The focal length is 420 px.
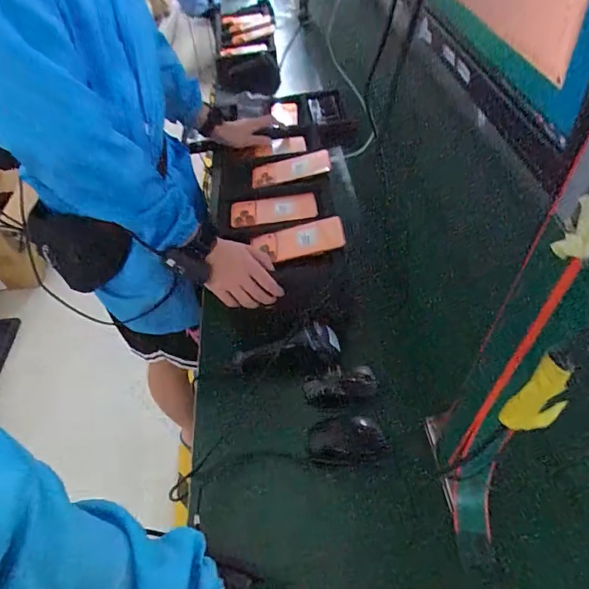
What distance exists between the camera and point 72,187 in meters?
0.579

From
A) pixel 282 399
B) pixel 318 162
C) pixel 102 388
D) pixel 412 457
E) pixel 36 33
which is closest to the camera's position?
pixel 36 33

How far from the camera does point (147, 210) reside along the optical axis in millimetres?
623

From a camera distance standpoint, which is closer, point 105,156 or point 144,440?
point 105,156

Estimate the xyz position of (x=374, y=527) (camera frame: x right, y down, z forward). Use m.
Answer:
(0.106, 0.309, 0.563)

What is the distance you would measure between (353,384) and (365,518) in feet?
0.600

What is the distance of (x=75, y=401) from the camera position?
2002 mm

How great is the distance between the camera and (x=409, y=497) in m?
0.570

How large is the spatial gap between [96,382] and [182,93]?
1583 millimetres

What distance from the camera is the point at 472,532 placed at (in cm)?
52.6

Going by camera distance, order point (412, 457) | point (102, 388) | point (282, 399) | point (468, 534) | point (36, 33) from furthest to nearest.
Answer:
point (102, 388) → point (282, 399) → point (412, 457) → point (468, 534) → point (36, 33)

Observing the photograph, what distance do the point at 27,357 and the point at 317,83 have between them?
5.780ft

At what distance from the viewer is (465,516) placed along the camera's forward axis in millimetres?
534

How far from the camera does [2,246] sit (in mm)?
1635

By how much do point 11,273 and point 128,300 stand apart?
1273mm

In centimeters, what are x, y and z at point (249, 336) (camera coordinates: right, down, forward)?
(-7.4, 6.9, 69.3)

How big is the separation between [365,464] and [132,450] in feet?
5.916

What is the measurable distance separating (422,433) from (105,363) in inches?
68.16

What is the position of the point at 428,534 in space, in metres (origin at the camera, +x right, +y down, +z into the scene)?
(0.172, 0.307, 0.543)

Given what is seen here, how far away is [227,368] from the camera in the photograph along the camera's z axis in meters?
0.679

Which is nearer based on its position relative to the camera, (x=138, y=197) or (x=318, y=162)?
(x=138, y=197)

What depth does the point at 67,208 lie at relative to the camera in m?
0.628

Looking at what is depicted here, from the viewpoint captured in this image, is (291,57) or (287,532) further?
(291,57)
